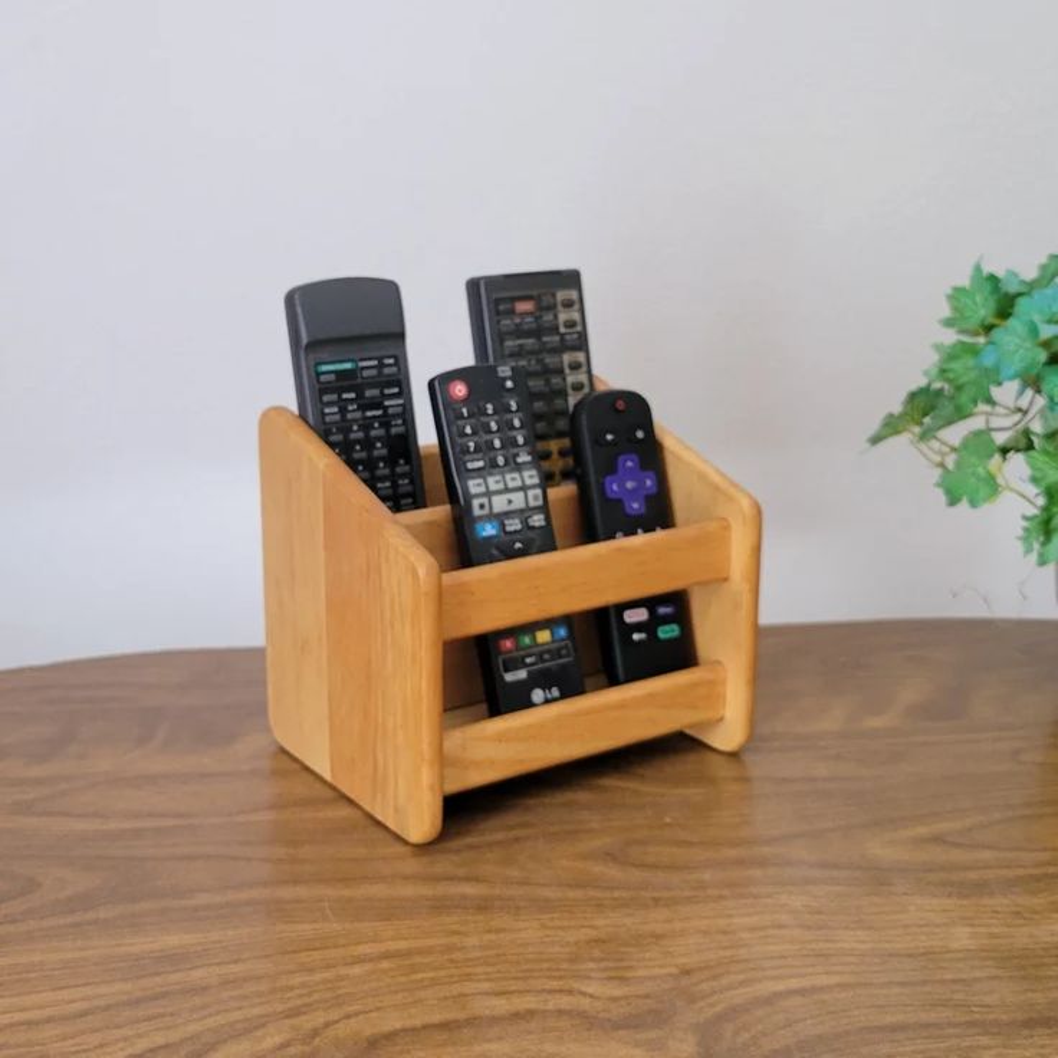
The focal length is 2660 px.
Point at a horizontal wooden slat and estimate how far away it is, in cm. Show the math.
Position in the image: (582, 577)
Edge pixels: (442, 608), (729, 545)
Size in pixels = √((729 - 442)² + (608 - 545)²) = 294 px
Real size ≈ 13.3 cm
Depth = focal length × real size / size in pixels = 2660 × 13.3 / 294 = 120.3 cm
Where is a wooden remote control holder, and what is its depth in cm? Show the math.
Position in the image: (429, 615)
Edge pixels: (269, 633), (752, 624)
Size in pixels = √((752 - 269)² + (633 - 624)²) = 483 px
Real size ≈ 21.9 cm
Depth = focal length × real size / size in pixels = 2660 × 21.9 / 483 = 120.6 cm
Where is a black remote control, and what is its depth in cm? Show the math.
Position in the image: (502, 523)
Edge pixels: (470, 368), (536, 705)
Size in pixels = √((536 - 470)² + (705 - 368)²) = 343 px
Real size ≈ 15.7 cm
Depth = focal length × real size / size in pixels = 2660 × 15.7 / 343 = 121.8 cm
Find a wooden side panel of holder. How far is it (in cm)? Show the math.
Position in the image: (351, 633)
Edge pixels: (291, 413), (403, 835)
Size in pixels = √((403 - 291)² + (835 - 413)²) = 437 px
Real size ≈ 19.5 cm
Depth = focal length × real size / size in pixels = 2660 × 19.5 / 437 = 118.7 cm
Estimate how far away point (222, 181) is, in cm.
158.4
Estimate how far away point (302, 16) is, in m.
1.562
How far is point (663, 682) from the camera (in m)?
1.247
